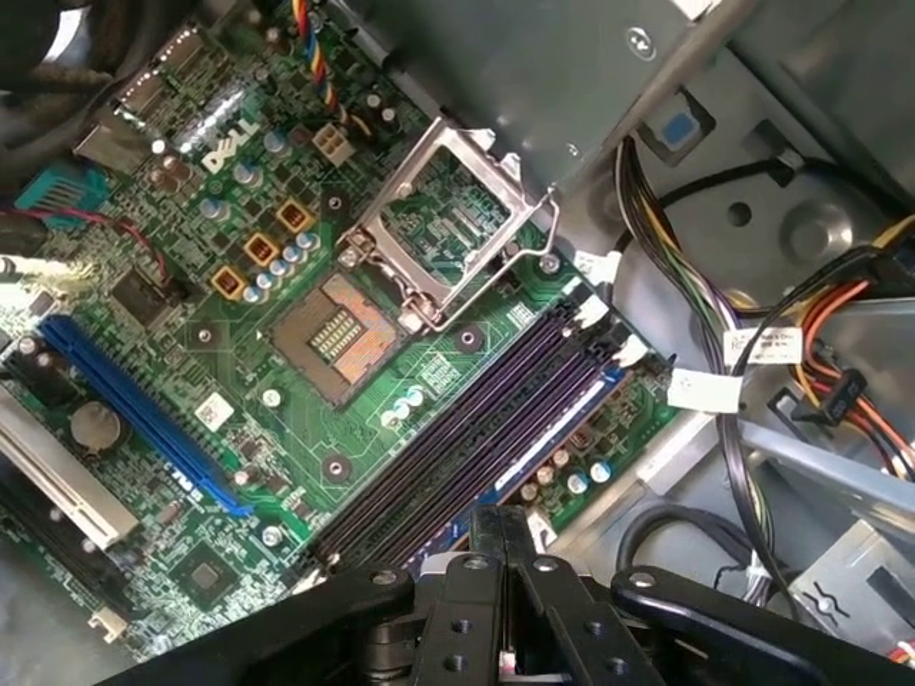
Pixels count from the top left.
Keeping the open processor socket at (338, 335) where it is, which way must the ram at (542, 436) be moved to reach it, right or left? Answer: Left.
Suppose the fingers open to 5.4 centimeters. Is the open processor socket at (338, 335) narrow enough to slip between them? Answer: Yes.
